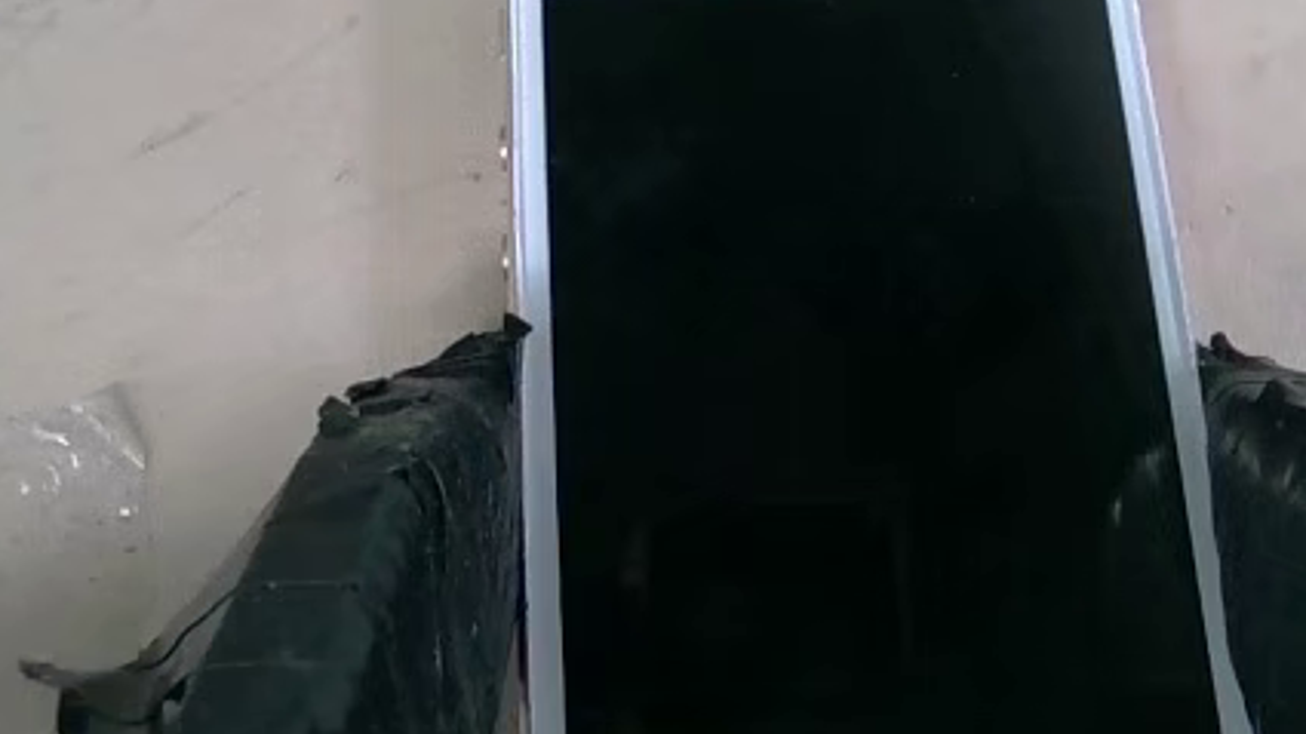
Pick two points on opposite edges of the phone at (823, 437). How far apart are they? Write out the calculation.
Real span ~ 5.5 cm
Opposite edges: (524, 449), (1203, 424)
Span in pixels = sqrt((1203 - 524)**2 + (449 - 424)**2) = 679 px
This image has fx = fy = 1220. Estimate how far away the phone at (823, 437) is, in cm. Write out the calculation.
Depth = focal length * real span / span in pixels = 1220 * 5.5 / 679 = 9.9 cm
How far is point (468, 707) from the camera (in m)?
0.08
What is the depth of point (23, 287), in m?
0.11
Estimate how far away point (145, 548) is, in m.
0.10
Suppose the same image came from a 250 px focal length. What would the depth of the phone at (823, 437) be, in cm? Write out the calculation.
Depth = focal length * real span / span in pixels = 250 * 5.5 / 679 = 2.0 cm
